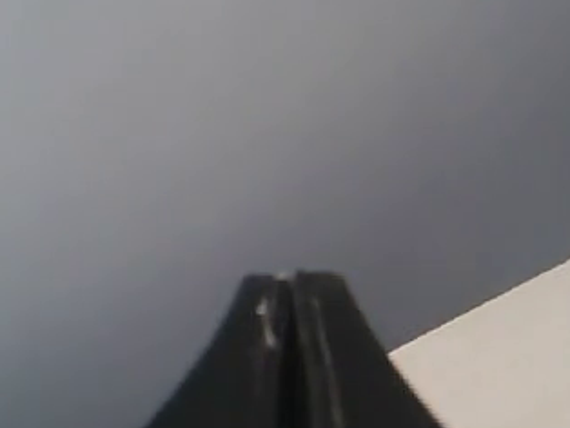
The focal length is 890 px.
**Question:** the depth at point 334,196? Measure in inches.
**Answer:** The camera is 38.7 inches from point 334,196.

**Question:** Is it more than 59 inches from the camera to point 447,213?
**Answer:** no

**Question:** Range to point 463,242? Measure in inches.
**Answer:** 39.3 inches.

**Question:** how far away is point 472,222 from the camera in this shot
Measure in inches.
**Answer:** I'd say 39.0 inches.

